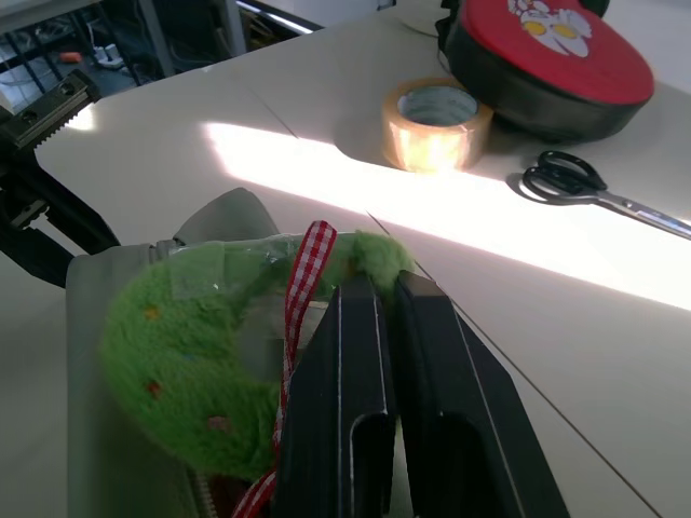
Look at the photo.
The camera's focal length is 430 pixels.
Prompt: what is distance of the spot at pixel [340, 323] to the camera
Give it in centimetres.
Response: about 7.1 centimetres

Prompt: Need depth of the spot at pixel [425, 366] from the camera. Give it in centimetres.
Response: about 6.4 centimetres

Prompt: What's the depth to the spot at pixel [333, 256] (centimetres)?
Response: about 9.9 centimetres

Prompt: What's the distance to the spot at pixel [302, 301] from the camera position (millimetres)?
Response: about 94 millimetres

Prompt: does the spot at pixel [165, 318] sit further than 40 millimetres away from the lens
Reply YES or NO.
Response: YES

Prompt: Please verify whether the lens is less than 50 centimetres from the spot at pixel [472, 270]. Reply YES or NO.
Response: YES

